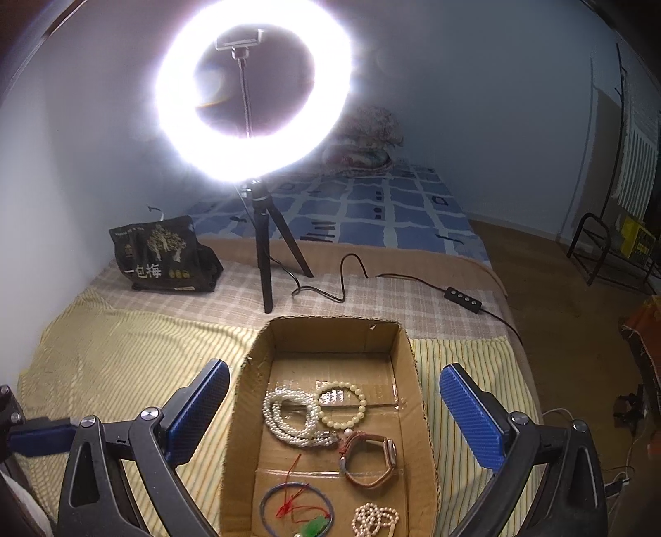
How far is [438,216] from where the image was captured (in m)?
0.74

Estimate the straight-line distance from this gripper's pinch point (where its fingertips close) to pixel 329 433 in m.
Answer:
0.16

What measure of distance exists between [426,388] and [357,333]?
113 millimetres

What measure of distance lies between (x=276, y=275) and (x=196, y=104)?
1.097ft

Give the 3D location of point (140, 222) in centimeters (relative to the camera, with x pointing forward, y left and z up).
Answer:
(61.9, 60.9, 20.6)

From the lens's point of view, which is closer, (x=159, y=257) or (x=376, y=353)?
(x=376, y=353)

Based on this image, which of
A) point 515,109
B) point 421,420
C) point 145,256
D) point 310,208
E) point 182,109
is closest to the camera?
point 421,420

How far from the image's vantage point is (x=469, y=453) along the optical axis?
0.21 m

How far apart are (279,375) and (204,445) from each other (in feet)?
0.43

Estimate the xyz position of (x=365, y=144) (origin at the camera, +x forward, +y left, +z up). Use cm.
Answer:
(91.3, -13.5, 57.9)

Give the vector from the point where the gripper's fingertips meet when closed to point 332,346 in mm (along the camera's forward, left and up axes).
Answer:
(192, 1, -41)

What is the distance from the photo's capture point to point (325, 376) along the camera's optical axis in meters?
0.30

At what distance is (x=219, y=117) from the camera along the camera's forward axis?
0.26m

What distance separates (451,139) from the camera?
3.943 ft

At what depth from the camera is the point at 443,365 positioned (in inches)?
12.17

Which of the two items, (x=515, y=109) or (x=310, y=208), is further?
(x=515, y=109)

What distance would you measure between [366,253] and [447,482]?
436 millimetres

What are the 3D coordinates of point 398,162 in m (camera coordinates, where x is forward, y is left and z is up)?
(1.303, -0.380, 0.711)

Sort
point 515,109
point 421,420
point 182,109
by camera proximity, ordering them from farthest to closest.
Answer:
point 515,109 > point 182,109 > point 421,420

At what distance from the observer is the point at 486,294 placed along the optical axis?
0.41m

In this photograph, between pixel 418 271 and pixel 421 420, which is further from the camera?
pixel 418 271

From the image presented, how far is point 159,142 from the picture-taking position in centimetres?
60.0

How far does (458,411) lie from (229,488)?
7.80 inches

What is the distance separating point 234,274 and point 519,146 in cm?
172.4

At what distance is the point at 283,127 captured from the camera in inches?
10.49

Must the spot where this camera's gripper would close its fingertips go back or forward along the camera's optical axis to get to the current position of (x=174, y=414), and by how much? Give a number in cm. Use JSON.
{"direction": "back", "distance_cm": 6.3}

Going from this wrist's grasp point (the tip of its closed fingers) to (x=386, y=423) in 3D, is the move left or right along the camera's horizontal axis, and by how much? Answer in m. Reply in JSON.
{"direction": "right", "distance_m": 0.060}
